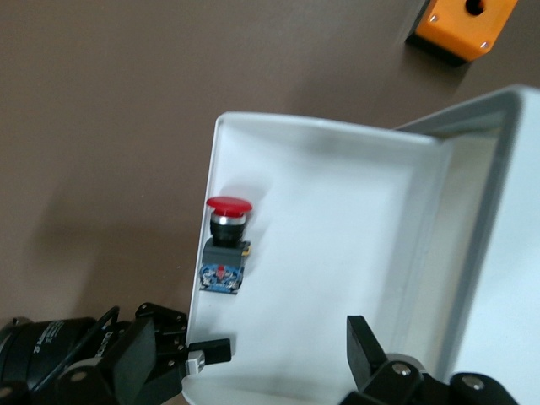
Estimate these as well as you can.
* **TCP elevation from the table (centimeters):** 28.6
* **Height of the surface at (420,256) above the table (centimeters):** 19.5
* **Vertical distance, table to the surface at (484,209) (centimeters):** 27.8
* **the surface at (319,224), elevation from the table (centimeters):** 16.6
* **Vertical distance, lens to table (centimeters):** 44.0
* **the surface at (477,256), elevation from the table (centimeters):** 28.2
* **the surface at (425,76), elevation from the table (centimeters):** 0.0
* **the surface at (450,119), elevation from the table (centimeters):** 22.3
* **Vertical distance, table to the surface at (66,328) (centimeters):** 20.4
